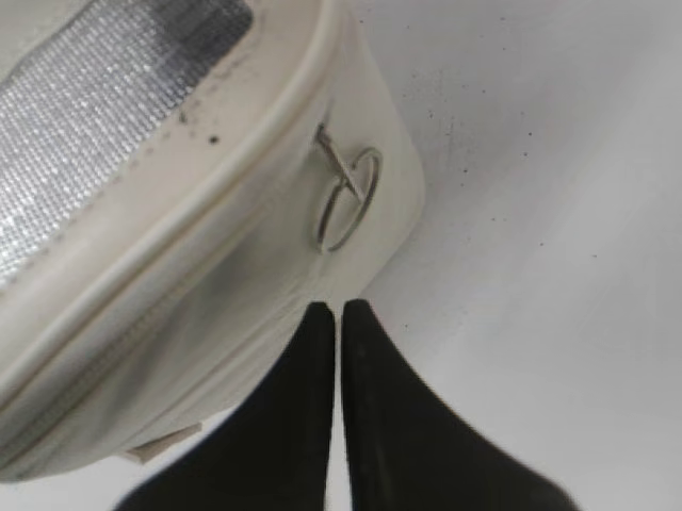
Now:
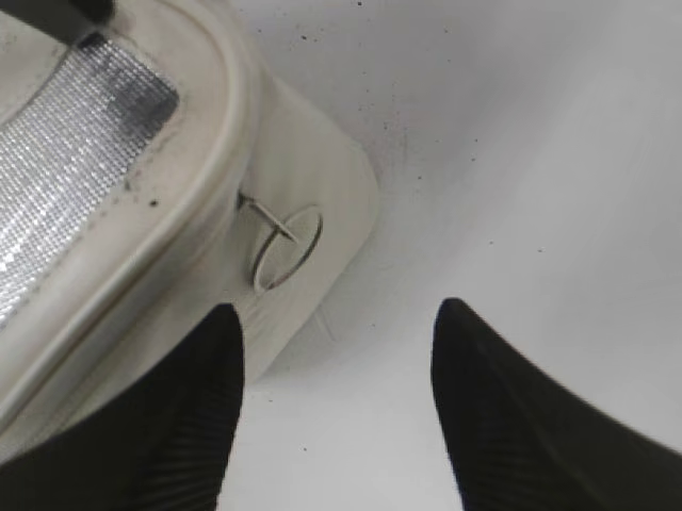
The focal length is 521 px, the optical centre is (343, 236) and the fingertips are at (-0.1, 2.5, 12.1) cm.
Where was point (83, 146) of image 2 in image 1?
[121, 84]
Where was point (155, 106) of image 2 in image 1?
[213, 37]
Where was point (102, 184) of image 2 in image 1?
[142, 127]
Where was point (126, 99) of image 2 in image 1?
[179, 28]
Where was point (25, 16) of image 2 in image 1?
out of view
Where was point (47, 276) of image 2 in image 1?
[74, 222]
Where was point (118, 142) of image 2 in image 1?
[164, 79]
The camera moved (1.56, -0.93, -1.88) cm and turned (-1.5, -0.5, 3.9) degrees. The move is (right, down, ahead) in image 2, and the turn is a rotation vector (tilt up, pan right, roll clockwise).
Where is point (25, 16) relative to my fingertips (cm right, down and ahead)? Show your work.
In image 1: out of view, so can't triangulate
Depth by eye ≈ 10.6 cm
Right of the camera = (x - centre x) × depth / focal length = (25 - 343) × 10.6 / 521 = -6.5 cm
Down from the camera = (y - centre y) × depth / focal length = (16 - 236) × 10.6 / 521 = -4.5 cm
Offset = (right, down, depth) - fingertips = (-6.5, -4.5, 10.6) - (-0.1, 2.5, 12.1) = (-6.4, -7.0, -1.5) cm
Between the fingers? no
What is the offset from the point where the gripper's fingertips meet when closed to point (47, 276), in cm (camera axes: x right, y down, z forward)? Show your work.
In image 1: (74, 222)
Lens distortion: small
Without the rotation = (74, 222) rotated by (1.5, 0.5, -3.9) degrees = (79, 227)
Disparity in y = 227 - 276 = -49 px
Pixels from centre = 227 - 236 = -9 px
Depth = (focal length × move down - pixels from centre × move ahead) / disparity = (521 × (-0.93) - (-9) × (-1.88)) / (-49) = (-484.53 - 16.92) / (-49) = -501.45 / (-49) = 10.2 cm
Right of the camera = (x - centre x) × depth / focal length = (47 - 343) × 10.2 / 521 = -5.8 cm
Down from the camera = (y - centre y) × depth / focal length = (276 - 236) × 10.2 / 521 = 0.8 cm
Offset = (right, down, depth) - fingertips = (-5.8, 0.8, 10.2) - (-0.1, 2.5, 12.1) = (-5.7, -1.7, -1.9) cm
Between the fingers? no
